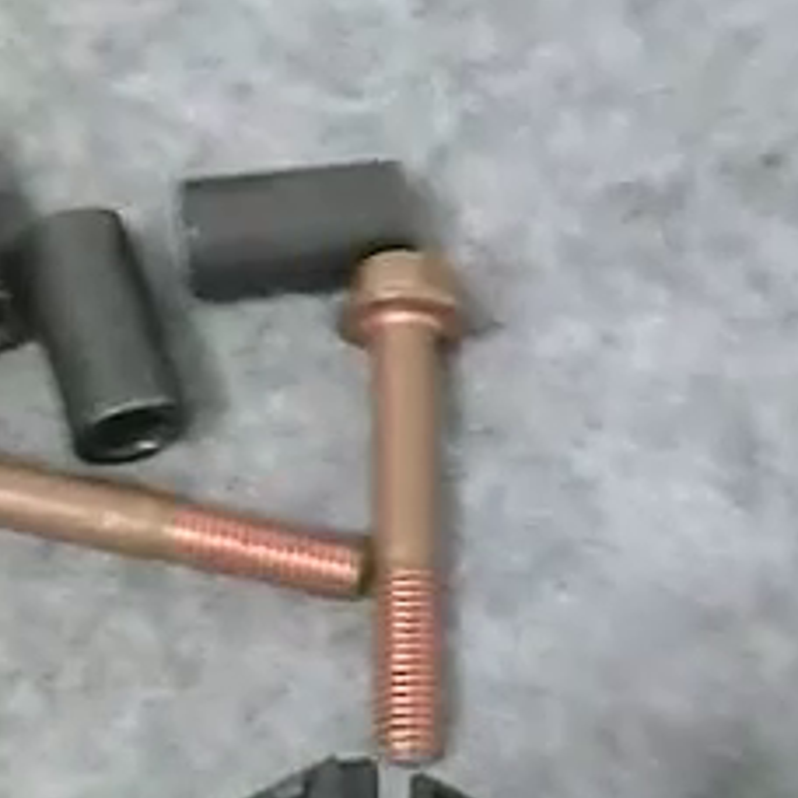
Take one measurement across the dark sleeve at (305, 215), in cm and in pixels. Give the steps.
Physical span ~ 1.8 cm
Edge pixels: (301, 170), (312, 292)
Apparent span = sqrt((312 - 301)**2 + (292 - 170)**2) = 122 px
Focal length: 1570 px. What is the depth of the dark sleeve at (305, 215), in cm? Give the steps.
Distance from the camera = focal length * physical span / apparent span = 1570 * 1.8 / 122 = 23.2 cm
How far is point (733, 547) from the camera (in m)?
0.241
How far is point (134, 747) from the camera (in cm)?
22.0
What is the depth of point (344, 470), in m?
0.238
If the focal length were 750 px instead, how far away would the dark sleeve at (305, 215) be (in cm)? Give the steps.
Distance from the camera = focal length * physical span / apparent span = 750 * 1.8 / 122 = 11.1 cm
